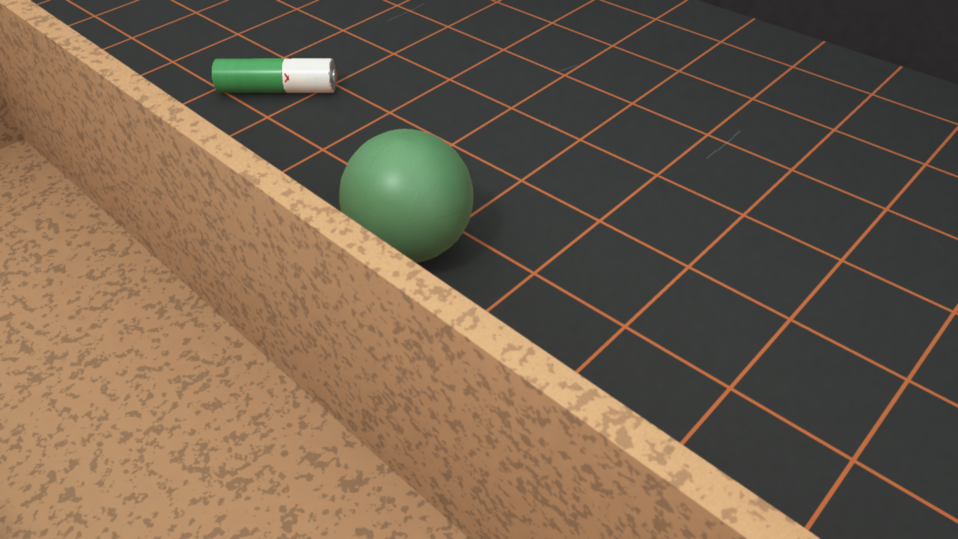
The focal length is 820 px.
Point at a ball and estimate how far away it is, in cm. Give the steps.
Position in the image: (409, 192)
Endpoints: (356, 151), (465, 226)
Size in pixels = sqrt((465 - 356)**2 + (226 - 151)**2) = 132 px
Physical size ~ 4.1 cm
Distance from the camera = focal length * physical size / size in pixels = 820 * 4.1 / 132 = 25.5 cm
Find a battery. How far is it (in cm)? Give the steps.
Position in the image: (274, 75)
Endpoints: (212, 75), (336, 75)
Size in pixels = 336 - 212 = 124 px
Physical size ~ 5.2 cm
Distance from the camera = focal length * physical size / size in pixels = 820 * 5.2 / 124 = 34.4 cm
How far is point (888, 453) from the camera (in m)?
0.21
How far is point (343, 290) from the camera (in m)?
0.17
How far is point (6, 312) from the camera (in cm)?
25.3
